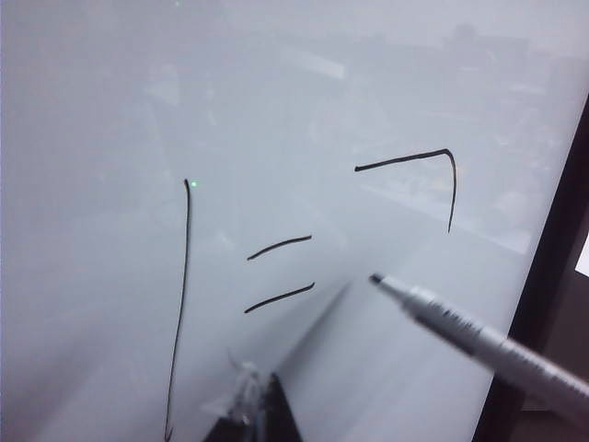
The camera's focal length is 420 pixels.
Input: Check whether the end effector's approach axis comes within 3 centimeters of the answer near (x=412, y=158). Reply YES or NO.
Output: NO
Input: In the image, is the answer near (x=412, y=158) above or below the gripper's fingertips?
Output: In the image, the answer near (x=412, y=158) is above the gripper's fingertips.
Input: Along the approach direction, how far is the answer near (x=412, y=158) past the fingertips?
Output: Something like 13.8 centimeters.
